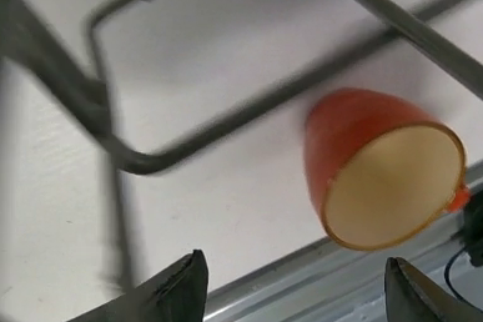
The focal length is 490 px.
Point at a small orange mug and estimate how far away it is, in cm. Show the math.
Location: (385, 166)
Edge pixels: (304, 172), (465, 162)
Size in the image = sqrt((465 - 304)^2 + (172 - 162)^2) = 161 px
True size ≈ 6.6 cm
Distance = focal length * true size / size in the image = 490 * 6.6 / 161 = 20.1 cm
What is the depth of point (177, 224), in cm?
23.4
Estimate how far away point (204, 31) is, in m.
0.180
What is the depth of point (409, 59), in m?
0.224
